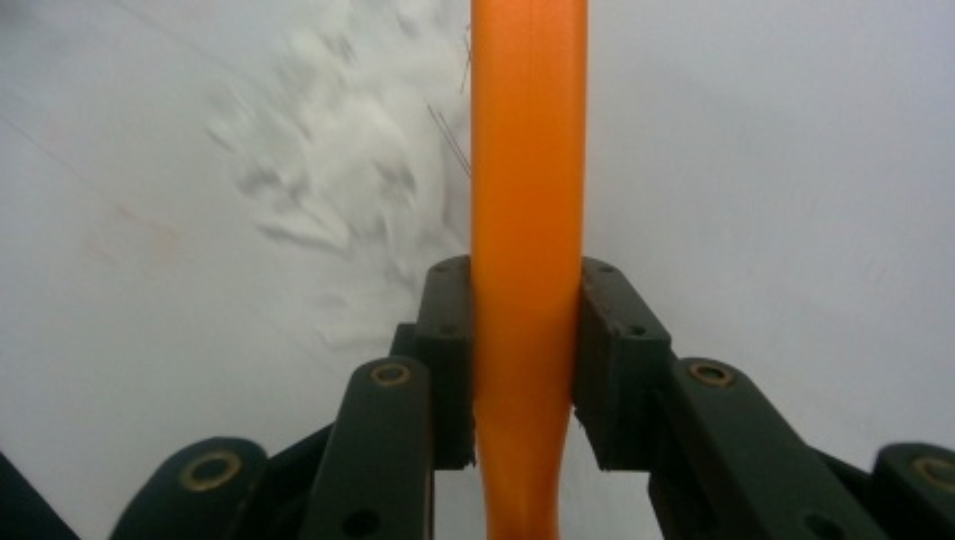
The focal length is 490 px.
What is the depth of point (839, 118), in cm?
20.5
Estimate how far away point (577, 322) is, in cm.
9.5
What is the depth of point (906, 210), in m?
0.19
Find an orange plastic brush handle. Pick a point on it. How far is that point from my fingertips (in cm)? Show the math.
Where the fingertips would meet: pixel (515, 297), depth ≈ 11.2 cm
Orange plastic brush handle: pixel (528, 32), depth ≈ 8.2 cm
Forward = object depth - fingertip depth = 8.2 - 11.2 = -3.0 cm
Right of the fingertips ≈ 0.0 cm
Down from the fingertips ≈ -4.6 cm
Total distance = √(forward² + right² + down²) = √((-3.0)² + 0.0² + (-4.6)²) = 5.5 cm
